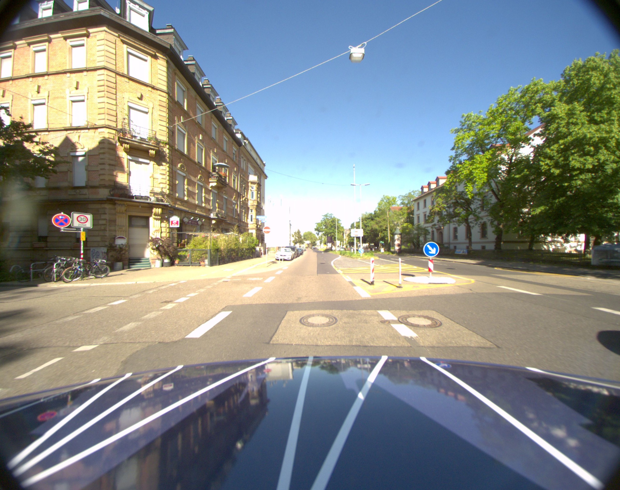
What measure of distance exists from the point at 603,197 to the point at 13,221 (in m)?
39.6

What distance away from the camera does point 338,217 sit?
5539cm

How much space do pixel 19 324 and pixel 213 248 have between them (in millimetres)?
11501

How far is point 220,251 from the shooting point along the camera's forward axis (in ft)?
56.3

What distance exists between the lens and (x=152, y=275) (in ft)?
39.6

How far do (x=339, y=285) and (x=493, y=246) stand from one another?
3409 centimetres

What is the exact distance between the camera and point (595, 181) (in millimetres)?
14810

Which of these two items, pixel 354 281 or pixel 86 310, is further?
pixel 354 281

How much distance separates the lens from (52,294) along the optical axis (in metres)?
8.02

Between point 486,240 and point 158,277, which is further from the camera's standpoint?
point 486,240

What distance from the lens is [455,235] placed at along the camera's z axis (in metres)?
40.7

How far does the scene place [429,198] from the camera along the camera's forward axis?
5001 cm

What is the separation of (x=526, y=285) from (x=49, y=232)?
2605 centimetres

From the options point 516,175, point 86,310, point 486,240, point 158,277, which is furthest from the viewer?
point 486,240

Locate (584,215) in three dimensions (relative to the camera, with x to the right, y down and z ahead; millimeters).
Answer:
(19952, -2340, 15880)

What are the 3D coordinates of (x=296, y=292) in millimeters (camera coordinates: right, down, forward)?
(-522, 1635, 8017)

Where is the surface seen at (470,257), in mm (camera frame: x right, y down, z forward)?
(19970, 1226, 27331)

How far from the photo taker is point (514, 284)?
8.69 metres

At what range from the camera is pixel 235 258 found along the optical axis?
67.3 feet

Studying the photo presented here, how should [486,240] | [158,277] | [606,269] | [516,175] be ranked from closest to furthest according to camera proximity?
[158,277]
[606,269]
[516,175]
[486,240]

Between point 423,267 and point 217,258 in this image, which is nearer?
point 423,267

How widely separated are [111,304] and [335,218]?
5190 cm

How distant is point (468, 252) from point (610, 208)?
1309 cm
